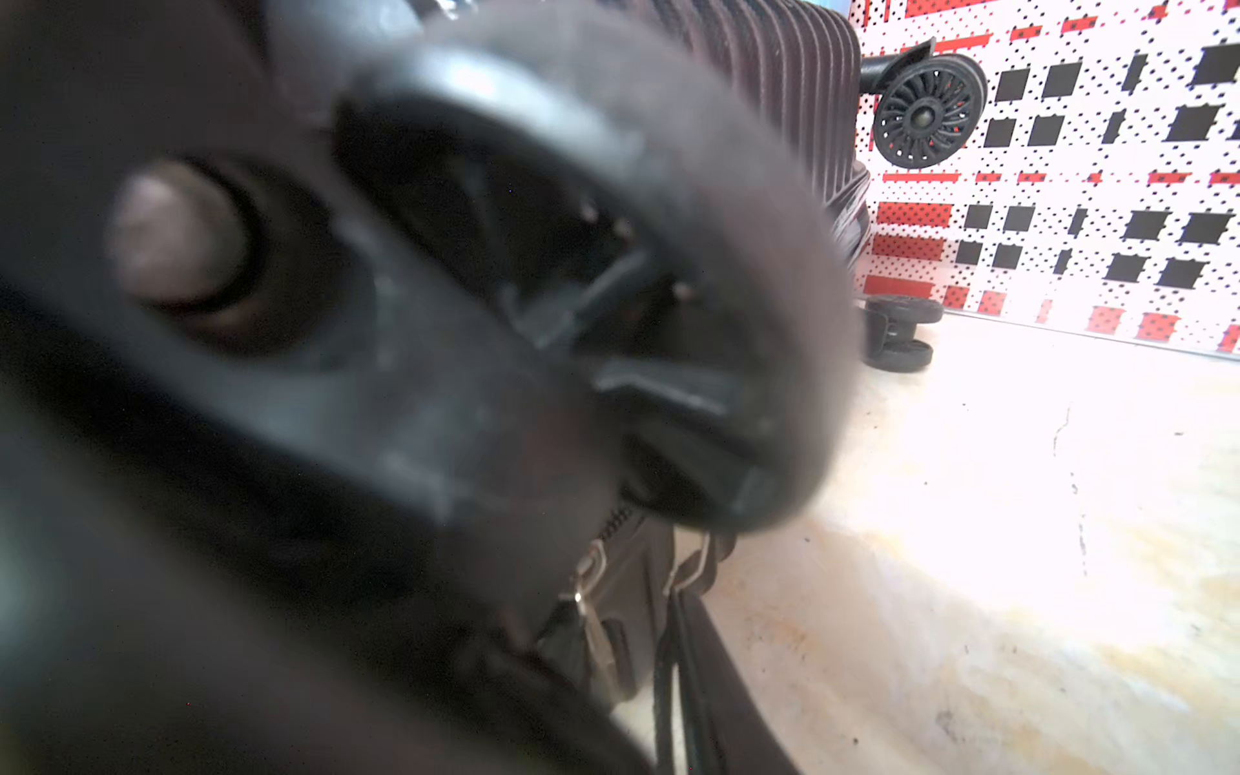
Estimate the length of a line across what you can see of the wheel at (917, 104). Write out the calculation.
Actual size ~ 5.0 cm
Edge pixels: (887, 89), (972, 131)
Apparent size = sqrt((972 - 887)**2 + (131 - 89)**2) = 95 px
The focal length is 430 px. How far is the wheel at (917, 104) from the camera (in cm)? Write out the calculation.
Depth = focal length * actual size / apparent size = 430 * 5.0 / 95 = 22.6 cm
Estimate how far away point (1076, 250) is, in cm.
37.1
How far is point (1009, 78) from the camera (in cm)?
35.6
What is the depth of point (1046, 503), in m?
0.239
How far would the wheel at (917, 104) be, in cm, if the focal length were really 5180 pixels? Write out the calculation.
Depth = focal length * actual size / apparent size = 5180 * 5.0 / 95 = 272.6 cm
